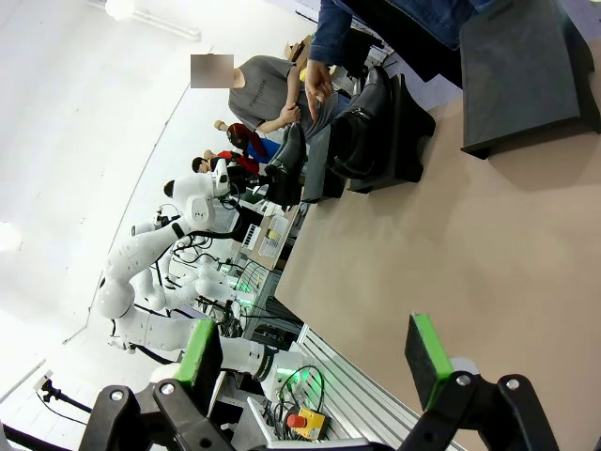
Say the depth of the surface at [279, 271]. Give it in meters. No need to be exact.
2.18

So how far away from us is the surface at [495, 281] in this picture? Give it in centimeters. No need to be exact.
39

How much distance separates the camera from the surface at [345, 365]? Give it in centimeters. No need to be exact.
89

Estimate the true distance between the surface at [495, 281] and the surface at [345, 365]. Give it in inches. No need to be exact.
24

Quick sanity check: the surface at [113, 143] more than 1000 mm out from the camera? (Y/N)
Y

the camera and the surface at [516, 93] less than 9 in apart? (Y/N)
N

